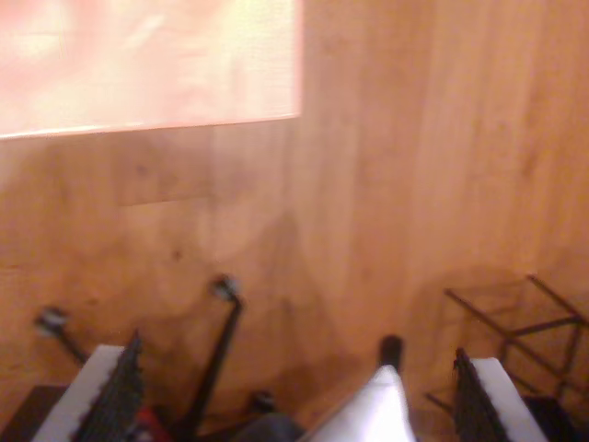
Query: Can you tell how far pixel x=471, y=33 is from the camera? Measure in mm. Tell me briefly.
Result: The distance between the lens and pixel x=471, y=33 is 365 mm.
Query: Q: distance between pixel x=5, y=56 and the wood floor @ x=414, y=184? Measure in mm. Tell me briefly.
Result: Between pixel x=5, y=56 and the wood floor @ x=414, y=184, the distance is 258 mm.
